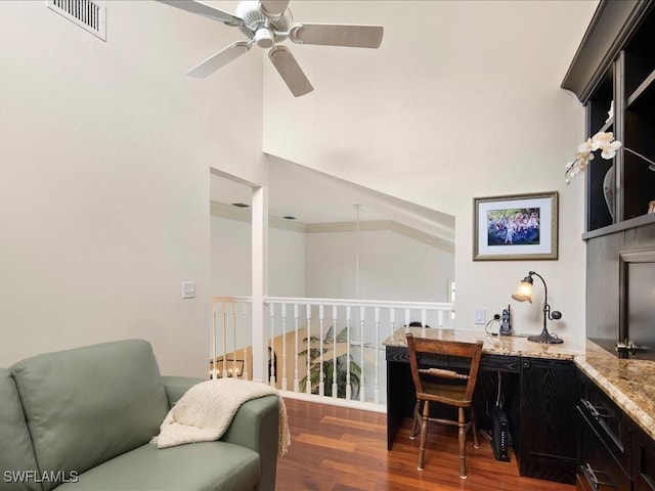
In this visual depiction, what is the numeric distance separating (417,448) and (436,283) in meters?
5.01

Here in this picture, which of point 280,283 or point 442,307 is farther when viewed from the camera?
point 280,283

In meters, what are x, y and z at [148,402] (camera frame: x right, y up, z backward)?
(-0.88, -0.77, -1.65)

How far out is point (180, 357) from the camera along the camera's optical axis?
2.46 metres

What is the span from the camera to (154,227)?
2.25m

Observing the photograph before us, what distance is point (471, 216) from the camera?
278 centimetres

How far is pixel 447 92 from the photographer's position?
9.30ft

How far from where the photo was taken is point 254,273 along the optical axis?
3.44 metres

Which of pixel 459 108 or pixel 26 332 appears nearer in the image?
pixel 26 332

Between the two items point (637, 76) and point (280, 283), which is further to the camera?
point (280, 283)

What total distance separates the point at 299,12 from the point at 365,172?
1.56 m

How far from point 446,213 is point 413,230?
13.4ft

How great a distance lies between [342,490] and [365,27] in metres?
2.39

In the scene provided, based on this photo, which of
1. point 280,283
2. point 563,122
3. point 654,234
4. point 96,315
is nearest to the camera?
point 654,234

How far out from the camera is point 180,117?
2.47 m

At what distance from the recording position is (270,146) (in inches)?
135

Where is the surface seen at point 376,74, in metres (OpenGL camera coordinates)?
(0.44, 1.54, -3.04)

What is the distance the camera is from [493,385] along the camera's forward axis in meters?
2.60

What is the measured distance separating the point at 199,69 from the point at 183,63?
0.86 metres

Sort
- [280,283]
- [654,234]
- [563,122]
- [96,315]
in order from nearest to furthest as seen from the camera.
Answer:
[654,234] → [96,315] → [563,122] → [280,283]

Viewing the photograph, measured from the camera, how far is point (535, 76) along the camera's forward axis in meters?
2.58

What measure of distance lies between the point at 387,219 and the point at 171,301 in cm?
574

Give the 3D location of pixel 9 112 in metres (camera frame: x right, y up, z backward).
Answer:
(-1.46, 0.61, -1.55)
